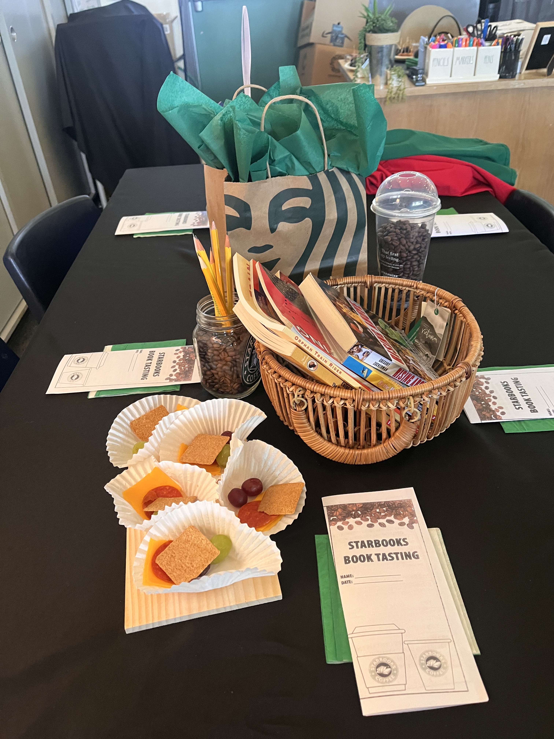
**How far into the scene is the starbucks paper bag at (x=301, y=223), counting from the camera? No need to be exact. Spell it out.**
One hundred centimetres.

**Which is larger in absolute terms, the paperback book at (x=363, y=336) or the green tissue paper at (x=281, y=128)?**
The green tissue paper.

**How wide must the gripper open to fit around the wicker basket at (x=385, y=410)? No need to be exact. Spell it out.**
Twenty-six centimetres.

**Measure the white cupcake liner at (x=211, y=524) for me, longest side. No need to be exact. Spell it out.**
Fifteen centimetres.

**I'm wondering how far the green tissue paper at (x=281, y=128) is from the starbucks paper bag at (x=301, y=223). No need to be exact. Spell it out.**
Fifteen centimetres.

